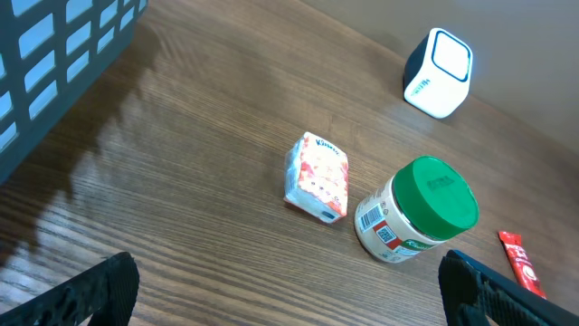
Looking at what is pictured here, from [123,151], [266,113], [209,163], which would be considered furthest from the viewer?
[266,113]

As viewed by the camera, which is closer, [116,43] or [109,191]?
[109,191]

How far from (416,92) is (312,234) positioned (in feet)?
1.062

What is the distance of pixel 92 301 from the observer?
0.239ft

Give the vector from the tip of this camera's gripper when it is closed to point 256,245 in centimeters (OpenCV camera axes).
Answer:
(-2.5, 3.1, 13.5)

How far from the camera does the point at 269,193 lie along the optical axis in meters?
0.263

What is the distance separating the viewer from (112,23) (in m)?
0.211

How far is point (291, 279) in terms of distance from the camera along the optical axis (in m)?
0.226

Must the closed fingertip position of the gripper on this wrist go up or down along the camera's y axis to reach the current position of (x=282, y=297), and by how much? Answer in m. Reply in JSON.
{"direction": "down", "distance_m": 0.065}

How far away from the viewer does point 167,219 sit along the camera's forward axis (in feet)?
0.699

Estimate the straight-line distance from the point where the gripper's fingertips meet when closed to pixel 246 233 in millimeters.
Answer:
143

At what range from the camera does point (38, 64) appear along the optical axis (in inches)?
5.82

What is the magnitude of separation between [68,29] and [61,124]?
0.091m

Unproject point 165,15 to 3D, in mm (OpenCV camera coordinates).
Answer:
(-149, -176, 348)

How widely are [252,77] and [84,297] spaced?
0.310 metres

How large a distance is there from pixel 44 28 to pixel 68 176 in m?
0.102

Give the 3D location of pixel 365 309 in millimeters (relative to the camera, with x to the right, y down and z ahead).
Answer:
(62, 119, 238)

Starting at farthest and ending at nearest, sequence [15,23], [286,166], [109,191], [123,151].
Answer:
[286,166] > [123,151] > [109,191] > [15,23]

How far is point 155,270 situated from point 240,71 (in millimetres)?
237

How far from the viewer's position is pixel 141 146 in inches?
9.35

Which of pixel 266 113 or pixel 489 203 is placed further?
pixel 489 203

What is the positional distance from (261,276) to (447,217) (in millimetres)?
141

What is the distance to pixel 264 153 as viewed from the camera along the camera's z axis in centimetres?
28.8

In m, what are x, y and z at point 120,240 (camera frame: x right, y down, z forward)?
(-0.112, 0.051, 0.193)

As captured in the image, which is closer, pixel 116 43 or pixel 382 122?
pixel 116 43

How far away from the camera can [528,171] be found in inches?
20.71

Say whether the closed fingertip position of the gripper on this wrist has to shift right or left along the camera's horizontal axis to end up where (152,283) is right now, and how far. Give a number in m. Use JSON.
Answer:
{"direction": "left", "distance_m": 0.087}
